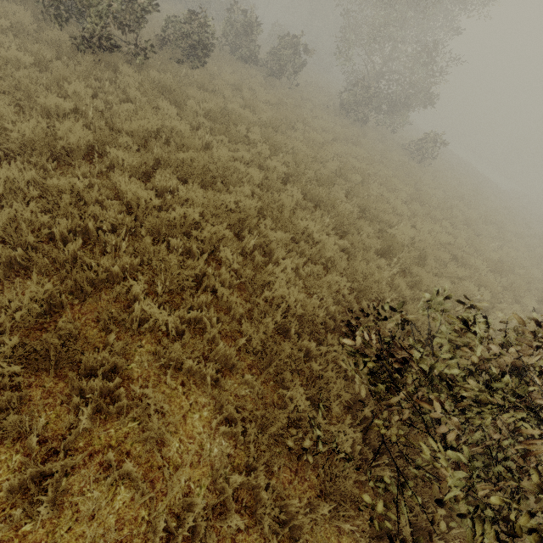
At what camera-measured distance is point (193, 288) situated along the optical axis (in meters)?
4.22

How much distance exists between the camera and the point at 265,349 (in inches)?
157

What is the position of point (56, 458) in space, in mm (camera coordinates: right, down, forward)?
(-1945, 1692, 2455)

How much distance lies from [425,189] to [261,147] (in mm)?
10146

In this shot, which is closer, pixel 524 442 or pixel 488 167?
pixel 524 442

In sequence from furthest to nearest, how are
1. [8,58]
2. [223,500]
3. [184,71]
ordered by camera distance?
[184,71]
[8,58]
[223,500]

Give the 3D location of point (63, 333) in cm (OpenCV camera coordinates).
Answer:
(-201, 59, 262)

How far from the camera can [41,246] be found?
3.64 m

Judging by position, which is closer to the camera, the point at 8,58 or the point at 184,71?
the point at 8,58

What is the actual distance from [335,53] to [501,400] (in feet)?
77.2

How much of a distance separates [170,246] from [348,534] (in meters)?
4.37

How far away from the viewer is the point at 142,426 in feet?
9.43

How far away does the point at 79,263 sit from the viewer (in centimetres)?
338

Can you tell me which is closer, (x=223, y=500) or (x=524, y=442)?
(x=524, y=442)

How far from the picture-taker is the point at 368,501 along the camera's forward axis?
9.07 ft

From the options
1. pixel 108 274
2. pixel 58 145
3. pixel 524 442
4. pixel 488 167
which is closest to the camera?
pixel 524 442

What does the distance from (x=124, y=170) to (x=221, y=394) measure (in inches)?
180

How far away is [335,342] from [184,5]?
1298 inches

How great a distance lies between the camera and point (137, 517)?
2412 millimetres

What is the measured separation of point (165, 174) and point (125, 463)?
197 inches

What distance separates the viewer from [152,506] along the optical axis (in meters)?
2.42

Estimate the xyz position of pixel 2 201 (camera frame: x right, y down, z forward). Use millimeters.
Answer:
(-3767, -979, 3797)

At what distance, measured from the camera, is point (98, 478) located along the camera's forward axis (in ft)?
8.13
